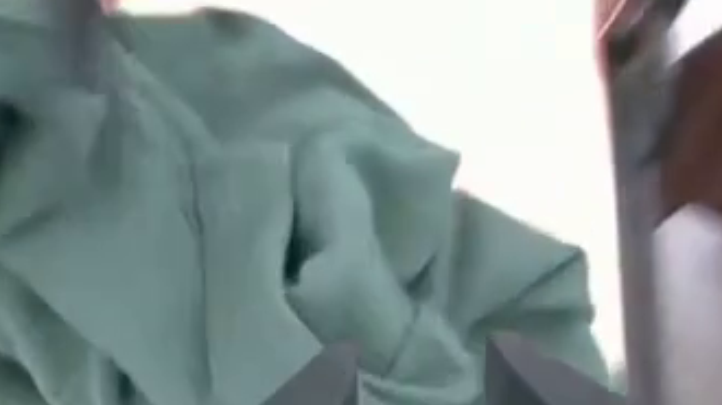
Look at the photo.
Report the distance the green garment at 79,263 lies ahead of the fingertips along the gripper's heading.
~0.094 metres
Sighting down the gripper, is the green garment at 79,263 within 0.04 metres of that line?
no
